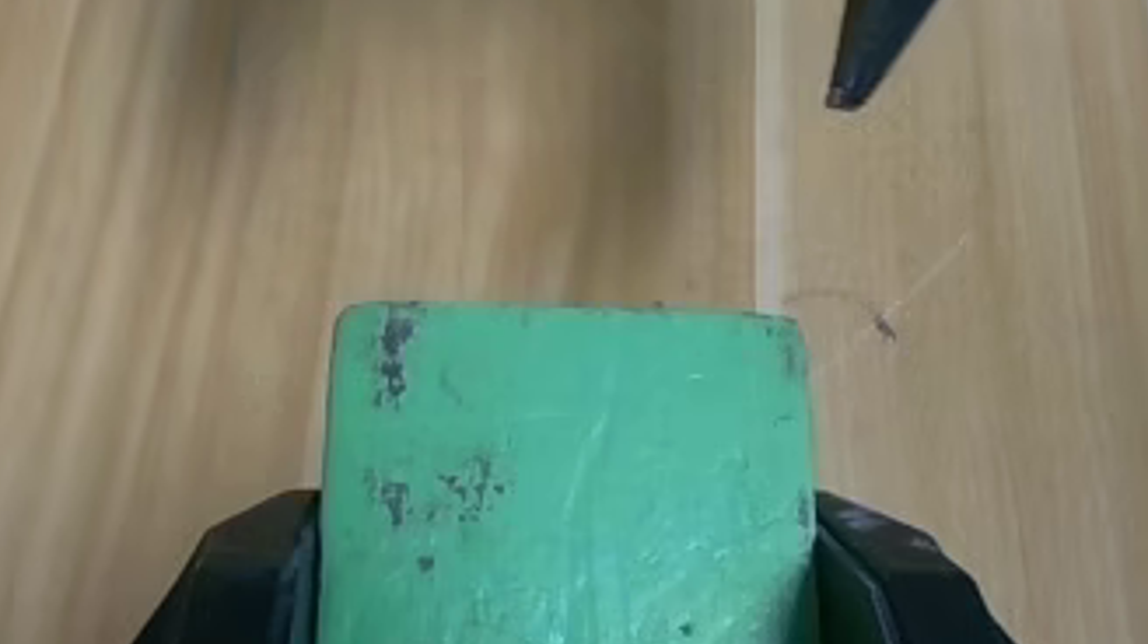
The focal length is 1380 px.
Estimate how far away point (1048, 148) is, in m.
0.28
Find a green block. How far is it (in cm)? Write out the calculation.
Pixel: (568, 628)
Edge pixels: (323, 563), (810, 563)
Size in the image = 810 - 323 = 487 px
Real size ≈ 3.9 cm
Distance = focal length * real size / size in the image = 1380 * 3.9 / 487 = 11.1 cm
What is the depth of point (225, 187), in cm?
26.0
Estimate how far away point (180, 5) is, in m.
0.28
